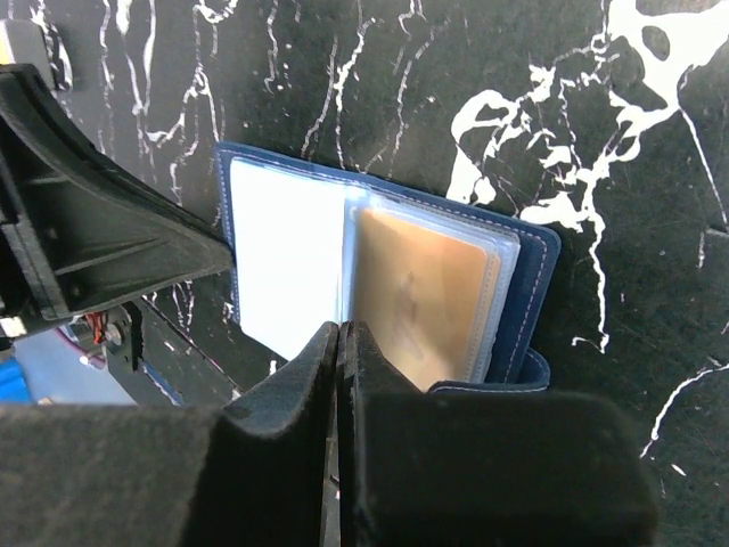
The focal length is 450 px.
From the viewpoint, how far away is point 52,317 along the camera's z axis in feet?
0.659

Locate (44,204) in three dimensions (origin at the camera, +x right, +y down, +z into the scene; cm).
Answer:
(-13.5, -3.1, 18.6)

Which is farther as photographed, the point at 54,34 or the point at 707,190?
the point at 54,34

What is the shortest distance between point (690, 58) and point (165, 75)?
0.230 metres

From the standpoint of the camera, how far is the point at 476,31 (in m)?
0.136

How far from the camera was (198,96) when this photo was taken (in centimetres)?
22.4

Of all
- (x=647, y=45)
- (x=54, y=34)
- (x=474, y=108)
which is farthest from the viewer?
(x=54, y=34)

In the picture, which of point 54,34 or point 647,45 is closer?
point 647,45

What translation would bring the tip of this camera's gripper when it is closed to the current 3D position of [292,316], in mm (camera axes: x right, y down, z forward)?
(-27, 1, 64)

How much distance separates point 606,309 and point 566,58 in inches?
2.94

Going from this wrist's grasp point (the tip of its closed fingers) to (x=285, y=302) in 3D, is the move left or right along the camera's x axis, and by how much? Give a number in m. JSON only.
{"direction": "left", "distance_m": 0.030}

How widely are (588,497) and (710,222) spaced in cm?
11.8

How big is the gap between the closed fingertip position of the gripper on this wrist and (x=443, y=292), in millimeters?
38

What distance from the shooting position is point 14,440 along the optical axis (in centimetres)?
3.1

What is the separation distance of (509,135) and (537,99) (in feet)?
0.041

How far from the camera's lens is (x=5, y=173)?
17.1 cm

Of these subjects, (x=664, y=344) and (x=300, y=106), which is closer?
(x=664, y=344)

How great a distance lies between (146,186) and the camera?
21.9 centimetres

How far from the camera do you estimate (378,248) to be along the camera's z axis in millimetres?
170

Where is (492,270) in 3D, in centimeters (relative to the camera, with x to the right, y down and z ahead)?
(4.1, -0.2, 14.4)

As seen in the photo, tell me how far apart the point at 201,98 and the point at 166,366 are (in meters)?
0.219

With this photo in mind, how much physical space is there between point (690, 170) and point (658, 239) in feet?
0.064

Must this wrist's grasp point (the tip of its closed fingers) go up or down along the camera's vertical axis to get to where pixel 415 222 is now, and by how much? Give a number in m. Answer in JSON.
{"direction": "up", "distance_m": 0.036}

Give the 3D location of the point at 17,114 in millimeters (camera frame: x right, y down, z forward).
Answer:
(-128, -60, 163)

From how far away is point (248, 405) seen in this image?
0.253 ft

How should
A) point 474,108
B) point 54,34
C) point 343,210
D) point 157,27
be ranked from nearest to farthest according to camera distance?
1. point 474,108
2. point 343,210
3. point 157,27
4. point 54,34

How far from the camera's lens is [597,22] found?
0.117m
